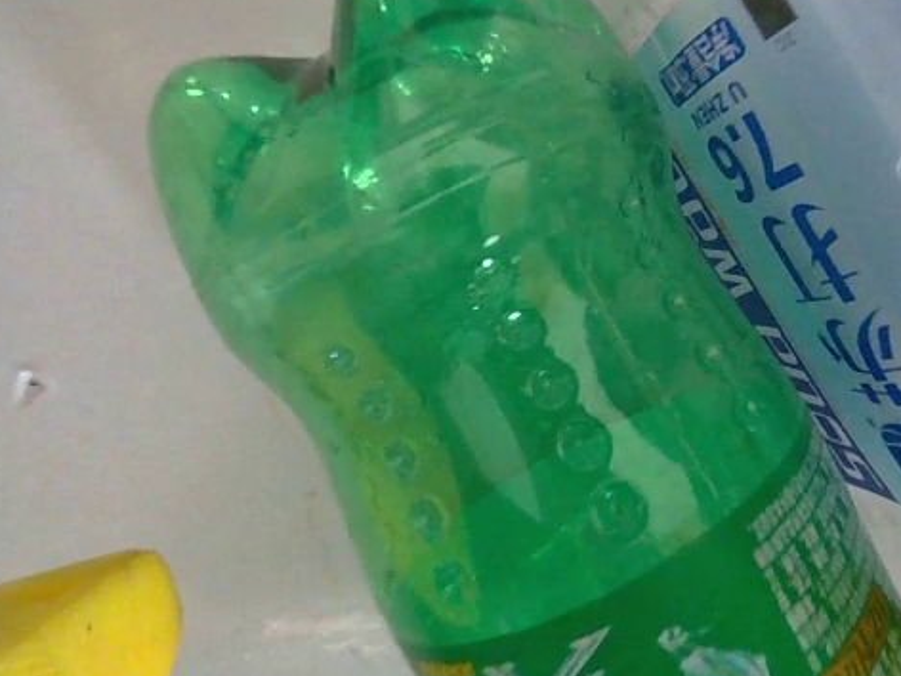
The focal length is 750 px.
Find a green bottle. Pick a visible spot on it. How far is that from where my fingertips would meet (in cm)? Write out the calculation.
Where the fingertips would meet: pixel (550, 587), depth: about 9.4 cm
Green bottle: pixel (518, 403), depth: about 7.5 cm
Ahead = object depth - fingertip depth = 7.5 - 9.4 = -1.9 cm
Right of the fingertips: about -0.3 cm
Down from the fingertips: about -2.5 cm
Total distance = sqrt(ahead^2 + right^2 + down^2) = sqrt((-1.9)^2 + (-0.3)^2 + (-2.5)^2) = 3.2 cm
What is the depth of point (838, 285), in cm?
9.0
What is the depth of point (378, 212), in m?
0.07
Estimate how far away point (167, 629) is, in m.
0.09
